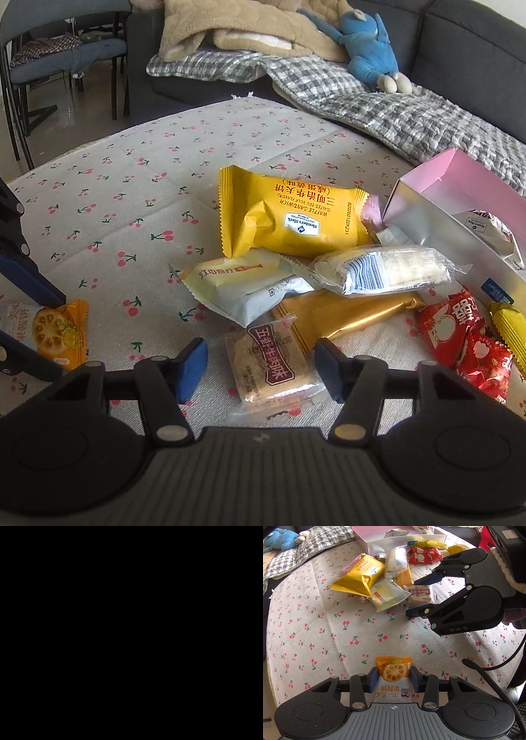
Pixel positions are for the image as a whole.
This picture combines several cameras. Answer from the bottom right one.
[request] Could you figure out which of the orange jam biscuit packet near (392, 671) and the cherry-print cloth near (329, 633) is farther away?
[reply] The cherry-print cloth.
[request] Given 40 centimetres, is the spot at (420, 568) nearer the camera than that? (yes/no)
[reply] Yes.
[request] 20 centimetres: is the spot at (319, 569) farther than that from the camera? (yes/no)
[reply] Yes.
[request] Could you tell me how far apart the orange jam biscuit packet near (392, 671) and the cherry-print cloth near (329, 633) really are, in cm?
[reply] 12.9 centimetres.
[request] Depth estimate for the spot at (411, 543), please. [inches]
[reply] 10.0 inches.
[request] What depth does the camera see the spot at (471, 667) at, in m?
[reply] 0.160 metres.
